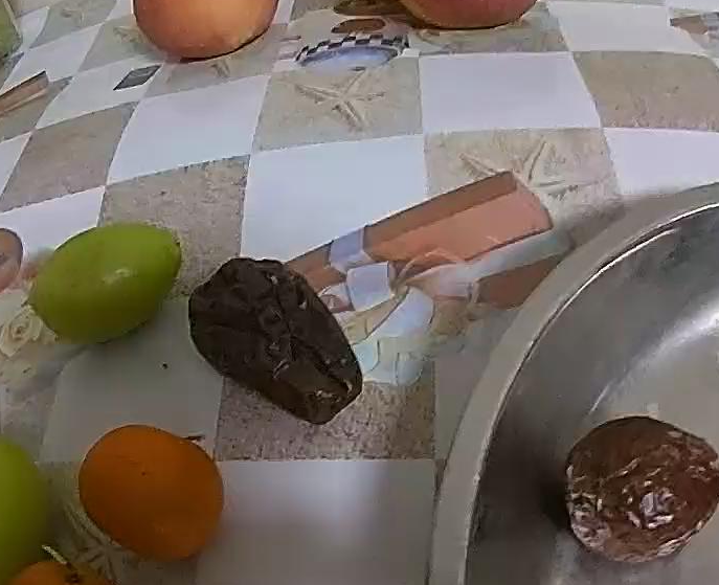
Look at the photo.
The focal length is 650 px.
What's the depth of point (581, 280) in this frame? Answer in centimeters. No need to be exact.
16 cm

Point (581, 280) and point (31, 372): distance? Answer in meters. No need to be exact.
0.19 m

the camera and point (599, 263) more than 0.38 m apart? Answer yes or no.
No

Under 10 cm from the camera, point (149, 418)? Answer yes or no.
No

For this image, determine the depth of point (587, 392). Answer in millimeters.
162 mm

